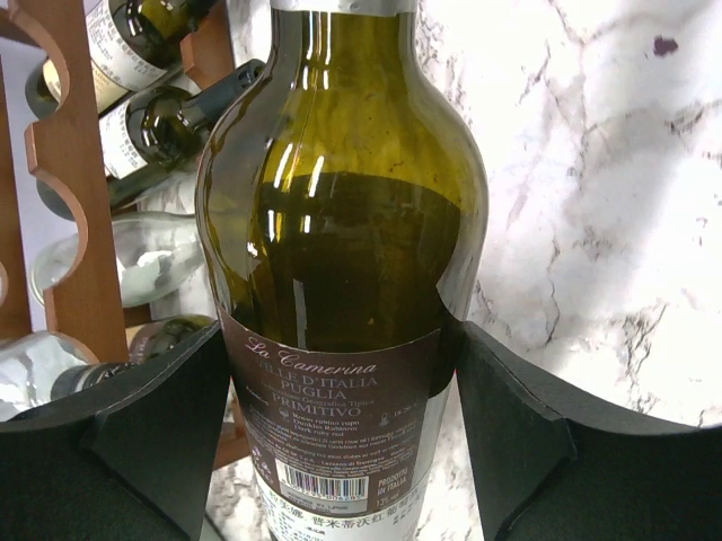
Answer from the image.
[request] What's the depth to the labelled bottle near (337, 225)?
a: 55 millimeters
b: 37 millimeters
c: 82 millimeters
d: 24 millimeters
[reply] c
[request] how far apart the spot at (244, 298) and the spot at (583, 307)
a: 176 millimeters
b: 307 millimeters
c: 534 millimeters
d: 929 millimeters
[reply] a
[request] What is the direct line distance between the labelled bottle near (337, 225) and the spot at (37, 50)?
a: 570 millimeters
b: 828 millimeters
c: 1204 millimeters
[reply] a
